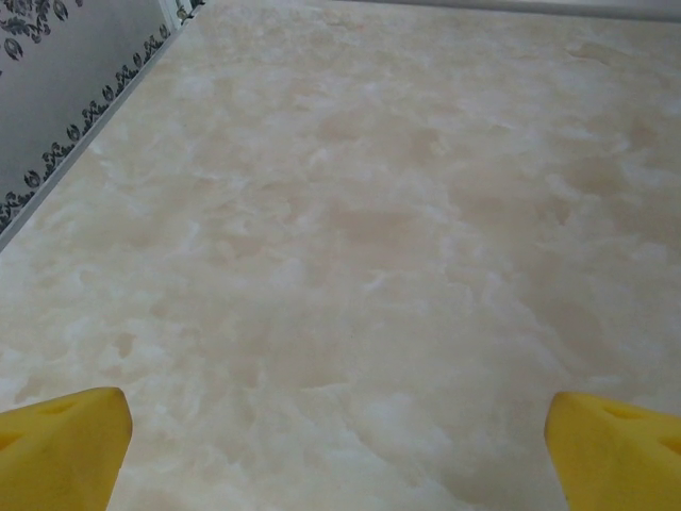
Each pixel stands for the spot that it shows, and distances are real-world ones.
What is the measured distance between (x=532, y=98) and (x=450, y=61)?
7.5 cm

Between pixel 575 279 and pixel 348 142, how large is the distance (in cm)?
16.8

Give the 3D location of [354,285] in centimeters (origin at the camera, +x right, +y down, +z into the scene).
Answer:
(1.2, 1.5, 23.0)

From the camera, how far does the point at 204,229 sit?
0.26m

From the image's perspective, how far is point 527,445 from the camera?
180 mm

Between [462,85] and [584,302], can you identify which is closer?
[584,302]

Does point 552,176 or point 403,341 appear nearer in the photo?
point 403,341

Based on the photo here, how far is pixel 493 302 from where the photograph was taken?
21.9 cm

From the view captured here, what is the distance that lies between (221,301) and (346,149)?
136mm

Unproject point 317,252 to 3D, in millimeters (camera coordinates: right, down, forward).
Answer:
(-9, -4, 243)

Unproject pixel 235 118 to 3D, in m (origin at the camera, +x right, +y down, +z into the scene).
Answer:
(-0.074, -0.107, 0.317)

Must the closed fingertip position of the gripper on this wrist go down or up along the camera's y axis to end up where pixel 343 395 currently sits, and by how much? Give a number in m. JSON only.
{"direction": "down", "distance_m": 0.030}

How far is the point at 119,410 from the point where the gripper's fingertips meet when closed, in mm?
48

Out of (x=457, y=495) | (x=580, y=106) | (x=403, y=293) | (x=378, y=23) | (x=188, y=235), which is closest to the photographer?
(x=457, y=495)

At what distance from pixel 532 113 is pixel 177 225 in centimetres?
26.0

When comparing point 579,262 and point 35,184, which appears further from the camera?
point 35,184

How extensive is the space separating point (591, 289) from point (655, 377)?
0.05m

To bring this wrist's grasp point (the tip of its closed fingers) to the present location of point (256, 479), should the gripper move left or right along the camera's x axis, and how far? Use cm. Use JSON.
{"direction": "left", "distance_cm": 3.4}

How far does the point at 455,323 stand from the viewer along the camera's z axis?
0.21 meters

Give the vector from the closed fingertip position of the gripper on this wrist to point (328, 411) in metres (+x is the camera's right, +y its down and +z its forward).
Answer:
(-0.003, 0.036, 0.099)

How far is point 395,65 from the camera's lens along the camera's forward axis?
13.56 inches

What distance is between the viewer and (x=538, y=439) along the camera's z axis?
0.18 m

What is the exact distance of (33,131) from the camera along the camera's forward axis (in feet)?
1.10

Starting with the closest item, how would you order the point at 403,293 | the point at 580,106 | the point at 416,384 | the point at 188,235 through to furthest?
the point at 416,384 < the point at 403,293 < the point at 188,235 < the point at 580,106

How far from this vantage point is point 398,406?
7.59 inches

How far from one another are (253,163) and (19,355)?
17.5 centimetres

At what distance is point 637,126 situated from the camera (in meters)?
0.29
